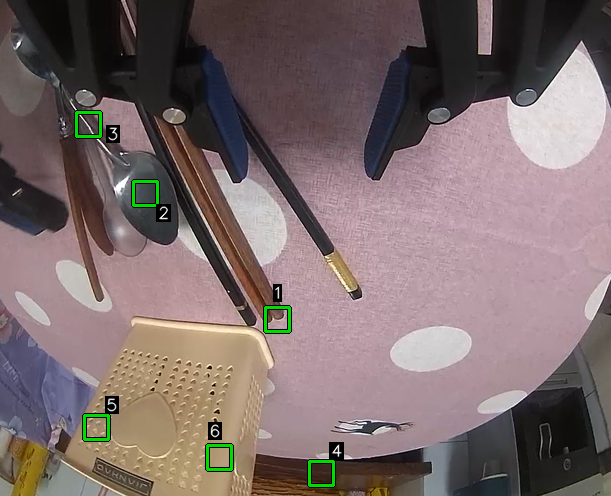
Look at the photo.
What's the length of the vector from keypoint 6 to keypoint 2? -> About 158 mm.
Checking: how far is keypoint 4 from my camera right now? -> 639 mm.
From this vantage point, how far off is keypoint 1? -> That's 224 mm.
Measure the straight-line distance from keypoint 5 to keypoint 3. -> Close to 207 mm.
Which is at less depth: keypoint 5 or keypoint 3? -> Keypoint 3 is nearer the lens.
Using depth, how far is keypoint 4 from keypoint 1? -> Straight line: 670 mm.
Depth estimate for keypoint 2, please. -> Keypoint 2 sits about 139 mm away.
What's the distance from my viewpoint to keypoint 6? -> Maybe 152 mm.
